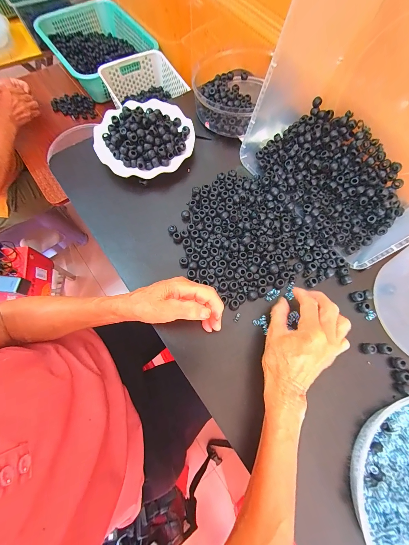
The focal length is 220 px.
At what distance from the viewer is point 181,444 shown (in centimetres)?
42.5

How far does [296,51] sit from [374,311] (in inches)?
15.48

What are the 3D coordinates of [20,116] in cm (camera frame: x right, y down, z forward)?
(-56.1, -47.6, 67.1)

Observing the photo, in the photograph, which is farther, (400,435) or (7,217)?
(7,217)

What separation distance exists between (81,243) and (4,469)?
4.223ft

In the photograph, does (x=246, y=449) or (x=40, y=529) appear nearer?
(x=40, y=529)

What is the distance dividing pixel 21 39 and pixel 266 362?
1.864 m

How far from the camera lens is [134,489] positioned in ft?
1.152

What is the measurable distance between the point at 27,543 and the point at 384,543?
13.64 inches

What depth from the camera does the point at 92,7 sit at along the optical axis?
0.849 meters

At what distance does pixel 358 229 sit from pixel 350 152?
139 millimetres

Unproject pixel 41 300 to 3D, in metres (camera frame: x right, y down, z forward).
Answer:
(-0.243, 0.041, 0.329)

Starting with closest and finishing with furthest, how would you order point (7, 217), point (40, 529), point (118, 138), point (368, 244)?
point (40, 529) → point (368, 244) → point (118, 138) → point (7, 217)

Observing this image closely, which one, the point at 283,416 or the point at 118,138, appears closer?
the point at 283,416

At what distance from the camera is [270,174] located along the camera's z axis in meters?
0.401

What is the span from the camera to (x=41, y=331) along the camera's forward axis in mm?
328

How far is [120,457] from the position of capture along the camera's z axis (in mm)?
299

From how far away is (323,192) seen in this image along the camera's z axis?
0.398 m

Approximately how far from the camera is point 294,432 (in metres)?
0.238

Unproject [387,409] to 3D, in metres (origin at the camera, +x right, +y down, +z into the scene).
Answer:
(0.221, 0.165, 0.265)

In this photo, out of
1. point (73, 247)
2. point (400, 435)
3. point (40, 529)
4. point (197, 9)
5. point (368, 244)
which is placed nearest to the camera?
point (40, 529)

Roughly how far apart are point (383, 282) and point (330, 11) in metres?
0.376

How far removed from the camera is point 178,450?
0.418 meters
